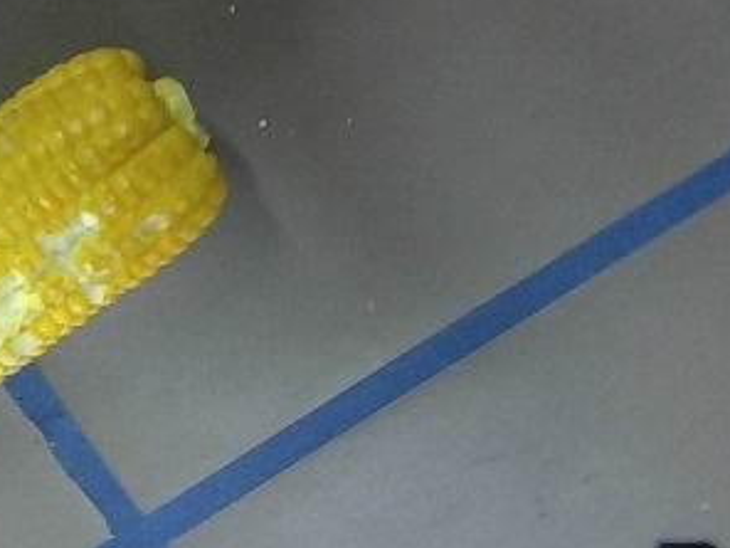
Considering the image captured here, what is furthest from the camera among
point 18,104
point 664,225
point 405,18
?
point 664,225

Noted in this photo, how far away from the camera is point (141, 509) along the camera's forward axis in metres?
0.318

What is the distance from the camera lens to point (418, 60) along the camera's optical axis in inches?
11.77

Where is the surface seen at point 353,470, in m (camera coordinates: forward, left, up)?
(0.330, 0.004, -0.054)

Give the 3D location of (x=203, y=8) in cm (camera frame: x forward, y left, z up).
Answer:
(28.1, 4.0, 6.6)

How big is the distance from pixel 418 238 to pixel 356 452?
0.207 ft

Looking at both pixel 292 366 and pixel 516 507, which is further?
pixel 516 507

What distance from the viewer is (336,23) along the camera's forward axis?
291 mm

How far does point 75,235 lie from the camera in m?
0.247

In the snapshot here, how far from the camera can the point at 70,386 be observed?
0.996 ft

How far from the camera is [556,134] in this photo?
0.313 m

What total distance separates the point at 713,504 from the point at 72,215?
21.0 cm

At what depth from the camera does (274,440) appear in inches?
12.64

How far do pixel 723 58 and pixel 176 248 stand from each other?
0.513 ft

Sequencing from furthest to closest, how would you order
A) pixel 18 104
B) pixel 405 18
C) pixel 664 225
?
pixel 664 225 > pixel 405 18 > pixel 18 104

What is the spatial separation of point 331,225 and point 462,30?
0.061 meters

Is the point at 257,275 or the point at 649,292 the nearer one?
the point at 257,275

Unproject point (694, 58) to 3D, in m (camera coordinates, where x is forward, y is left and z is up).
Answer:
(0.315, -0.087, 0.058)

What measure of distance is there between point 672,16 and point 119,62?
0.488 ft

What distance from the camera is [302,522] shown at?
1.085 ft

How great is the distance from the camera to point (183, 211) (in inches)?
10.09

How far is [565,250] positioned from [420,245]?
0.041 m

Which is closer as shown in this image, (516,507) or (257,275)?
(257,275)
